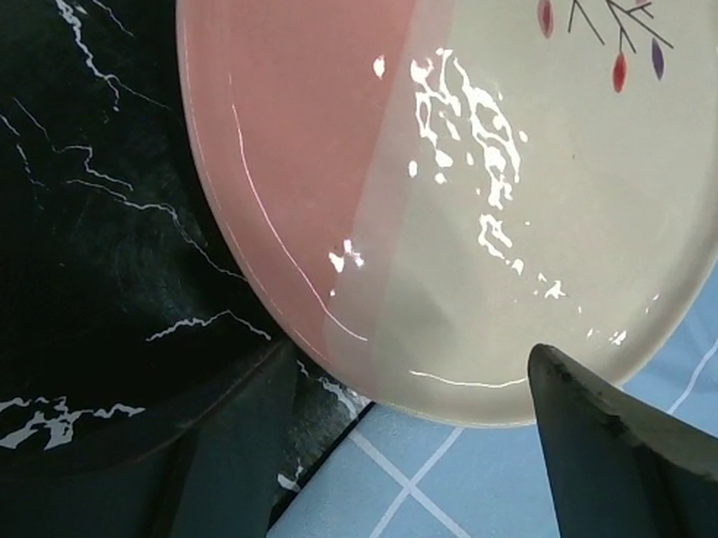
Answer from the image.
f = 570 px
Check whether the plate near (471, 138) lies right of the TCP.
a) No
b) Yes
Answer:
b
